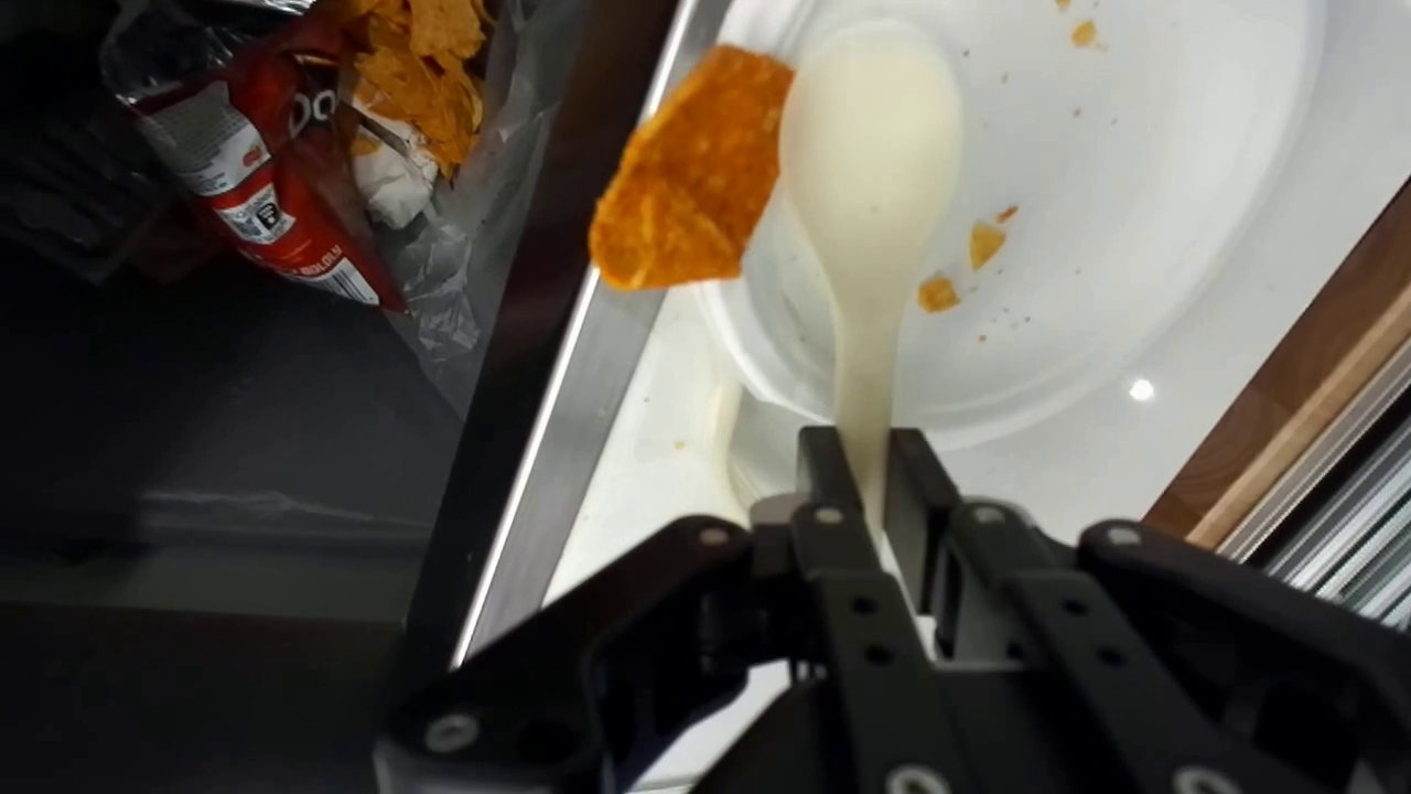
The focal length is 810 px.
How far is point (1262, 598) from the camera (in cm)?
10.6
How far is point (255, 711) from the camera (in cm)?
25.3
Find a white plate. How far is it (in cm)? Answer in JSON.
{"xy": [1129, 133], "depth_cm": 19.4}
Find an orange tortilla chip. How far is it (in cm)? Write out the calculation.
Position in the image: (698, 172)
Edge pixels: (649, 288), (744, 51)
Span in the image = √((744 − 649)² + (288 − 51)²) = 255 px
Actual span ≈ 5.1 cm
Depth = focal length × actual span ÷ span in the image = 810 × 5.1 ÷ 255 = 16.2 cm
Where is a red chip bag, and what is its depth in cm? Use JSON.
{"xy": [223, 75], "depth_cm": 33.7}
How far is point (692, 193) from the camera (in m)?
0.17
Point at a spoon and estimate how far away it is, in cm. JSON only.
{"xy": [869, 128], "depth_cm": 16.4}
